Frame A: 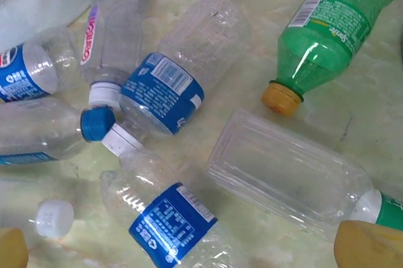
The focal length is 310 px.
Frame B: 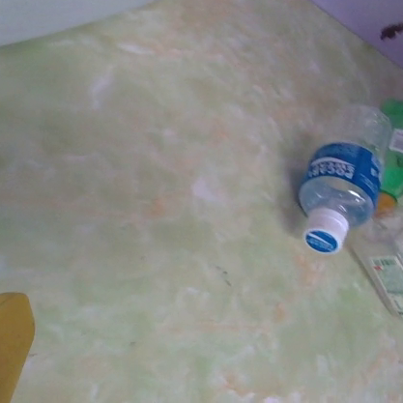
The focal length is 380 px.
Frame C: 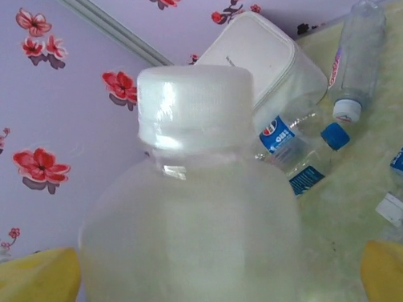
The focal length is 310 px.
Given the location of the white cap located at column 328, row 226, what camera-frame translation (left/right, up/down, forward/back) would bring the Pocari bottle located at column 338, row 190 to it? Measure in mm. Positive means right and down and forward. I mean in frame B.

(-13, +26, -15)

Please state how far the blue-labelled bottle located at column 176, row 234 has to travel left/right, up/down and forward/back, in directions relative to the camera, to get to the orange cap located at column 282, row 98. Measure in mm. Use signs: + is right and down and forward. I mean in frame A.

(+86, -95, +41)

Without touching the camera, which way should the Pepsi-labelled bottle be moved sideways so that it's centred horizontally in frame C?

left

